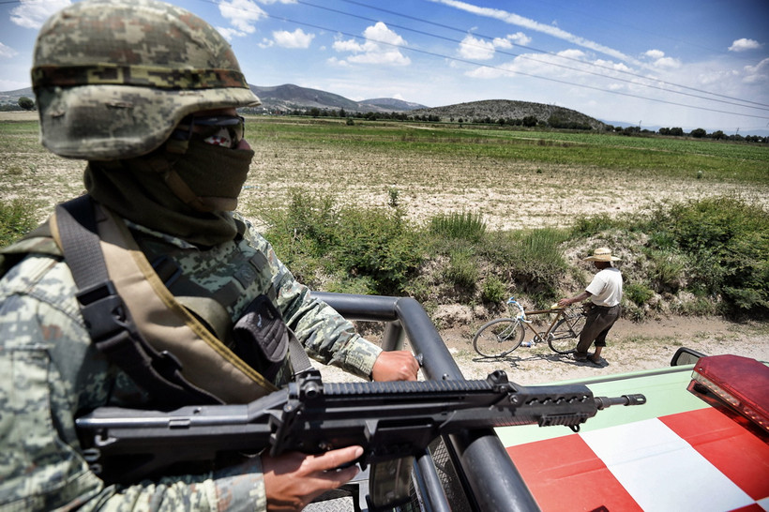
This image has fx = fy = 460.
What's the straight distance from the sunglasses at (x=212, y=129) over to the rifle sling at (x=146, y=314)? I need it in cm. Number only. 31.8
Is the point at (x=1, y=391) located more distant from the camera compared to the assault rifle? (Y/N) N
Out of the sunglasses and the rifle sling at (x=146, y=314), which is closer in? rifle sling
Depth to the point at (x=459, y=430), please. I need it in cm. Number only. 71.2
From the assault rifle at (x=329, y=421), how far is the point at (x=1, y=391)? I need it in cm. Number only. 39.0
please estimate depth for the point at (x=203, y=125)
I need it in cm. Number only. 74.9
For this image, is the point at (x=174, y=190) less than 53 cm away from the camera? (Y/N) N
